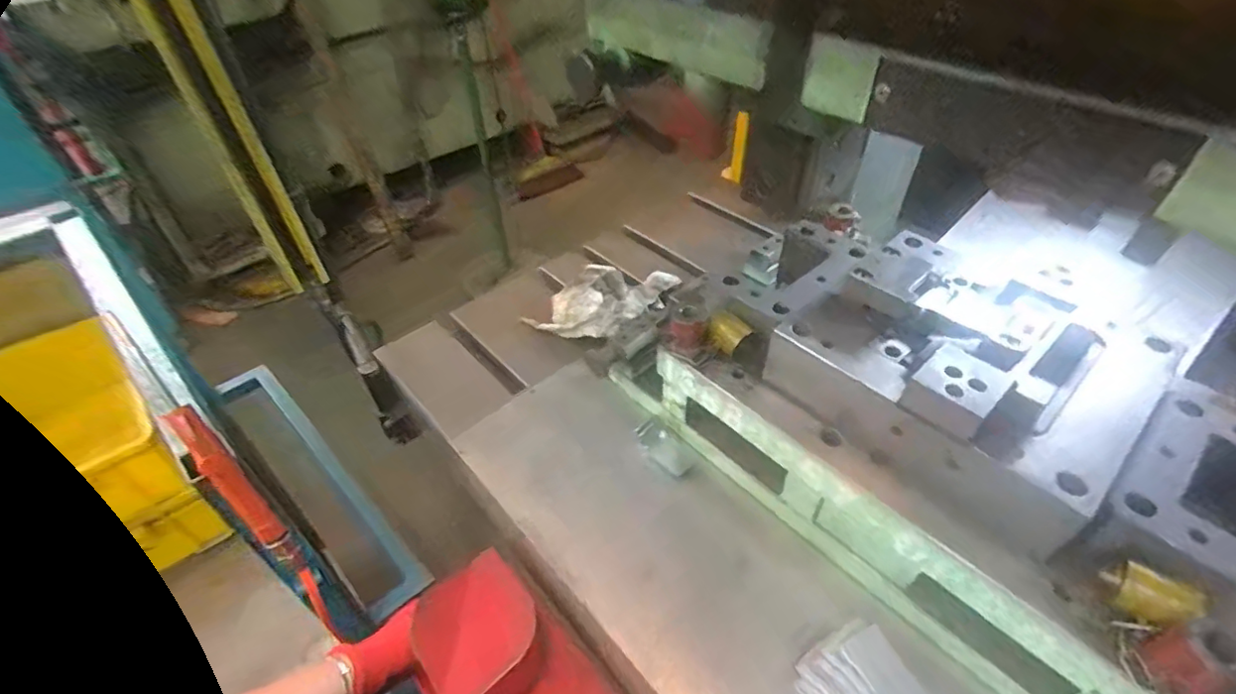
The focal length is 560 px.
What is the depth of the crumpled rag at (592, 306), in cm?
88.5
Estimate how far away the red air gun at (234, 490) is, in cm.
48.4
